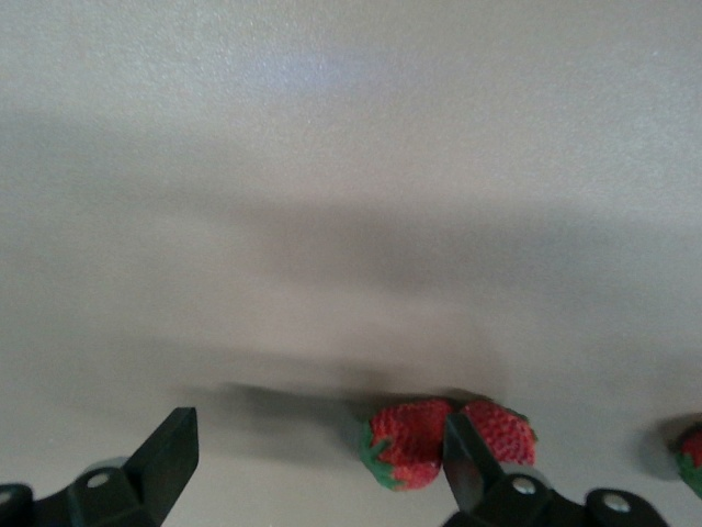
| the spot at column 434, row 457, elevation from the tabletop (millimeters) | 18 |
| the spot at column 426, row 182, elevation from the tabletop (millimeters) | 0 |
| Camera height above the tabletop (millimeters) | 150 |
